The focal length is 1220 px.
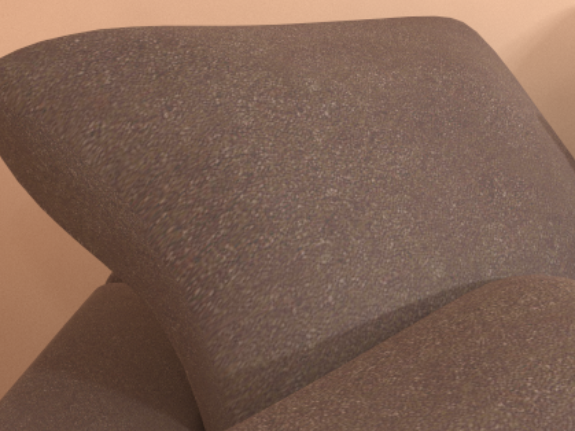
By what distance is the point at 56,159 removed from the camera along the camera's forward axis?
1.22 meters

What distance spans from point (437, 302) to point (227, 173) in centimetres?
24

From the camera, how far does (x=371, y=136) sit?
1.25 meters

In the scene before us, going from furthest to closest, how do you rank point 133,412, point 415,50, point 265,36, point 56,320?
point 56,320, point 415,50, point 265,36, point 133,412

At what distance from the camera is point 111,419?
3.98 feet

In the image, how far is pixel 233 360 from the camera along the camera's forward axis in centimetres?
113

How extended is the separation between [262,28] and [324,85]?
171 mm

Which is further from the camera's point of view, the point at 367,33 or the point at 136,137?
the point at 367,33

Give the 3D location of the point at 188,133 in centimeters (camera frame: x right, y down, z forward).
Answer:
(-9, -8, 119)

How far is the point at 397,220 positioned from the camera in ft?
3.94

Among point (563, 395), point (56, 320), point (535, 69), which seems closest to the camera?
point (563, 395)

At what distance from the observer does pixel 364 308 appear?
3.77 feet

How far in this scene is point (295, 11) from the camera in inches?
78.5

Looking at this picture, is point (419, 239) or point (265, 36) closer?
point (419, 239)

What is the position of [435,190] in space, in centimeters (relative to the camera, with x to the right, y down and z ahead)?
(15, -3, 125)

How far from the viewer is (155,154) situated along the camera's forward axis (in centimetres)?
119

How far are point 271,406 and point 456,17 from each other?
3.56 feet

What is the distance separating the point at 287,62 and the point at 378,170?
16 cm

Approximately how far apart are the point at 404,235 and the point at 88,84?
34 centimetres

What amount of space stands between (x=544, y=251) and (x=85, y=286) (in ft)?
3.57

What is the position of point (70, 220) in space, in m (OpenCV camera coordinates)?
(-0.21, 0.01, 1.23)

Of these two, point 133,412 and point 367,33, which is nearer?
point 133,412

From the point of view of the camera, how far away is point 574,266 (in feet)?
4.38
